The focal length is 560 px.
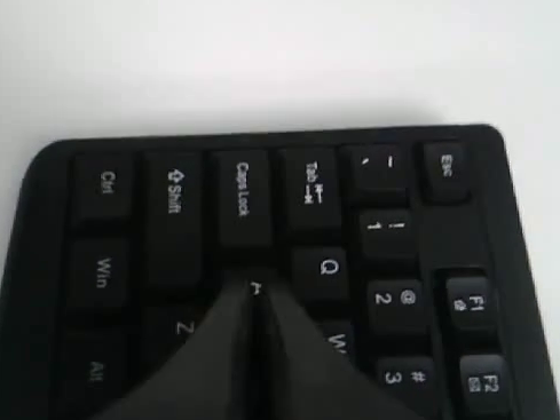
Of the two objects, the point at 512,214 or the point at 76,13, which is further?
the point at 76,13

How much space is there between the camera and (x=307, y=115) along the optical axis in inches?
7.43

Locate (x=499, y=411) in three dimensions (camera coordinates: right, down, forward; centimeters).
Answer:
(5.3, 4.9, 14.3)

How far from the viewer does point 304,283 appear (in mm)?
149

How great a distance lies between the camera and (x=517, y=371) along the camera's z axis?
148 mm

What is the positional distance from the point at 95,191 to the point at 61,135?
0.122 ft

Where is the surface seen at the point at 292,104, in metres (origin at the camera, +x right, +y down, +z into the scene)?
(0.004, -0.036, 0.189)

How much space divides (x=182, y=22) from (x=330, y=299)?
112 mm

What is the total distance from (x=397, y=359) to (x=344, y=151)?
0.190 ft

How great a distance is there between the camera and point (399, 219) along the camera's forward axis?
0.156 metres

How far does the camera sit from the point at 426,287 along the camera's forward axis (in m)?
0.153

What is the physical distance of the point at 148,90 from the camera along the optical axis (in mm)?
187

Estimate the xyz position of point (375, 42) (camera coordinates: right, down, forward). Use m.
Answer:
(0.033, -0.059, 0.199)

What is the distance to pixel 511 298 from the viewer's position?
0.507ft

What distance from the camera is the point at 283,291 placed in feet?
0.360

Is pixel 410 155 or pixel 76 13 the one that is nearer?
pixel 410 155

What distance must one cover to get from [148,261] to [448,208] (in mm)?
84

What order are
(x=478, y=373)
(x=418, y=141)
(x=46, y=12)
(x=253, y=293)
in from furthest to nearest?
(x=46, y=12) > (x=418, y=141) > (x=478, y=373) > (x=253, y=293)

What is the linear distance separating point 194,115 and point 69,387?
0.301 ft

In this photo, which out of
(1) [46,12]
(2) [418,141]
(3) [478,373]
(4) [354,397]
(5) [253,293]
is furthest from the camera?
(1) [46,12]

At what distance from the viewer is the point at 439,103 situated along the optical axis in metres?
0.194

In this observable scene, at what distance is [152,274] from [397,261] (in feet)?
0.213

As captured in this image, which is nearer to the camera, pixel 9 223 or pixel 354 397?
pixel 354 397
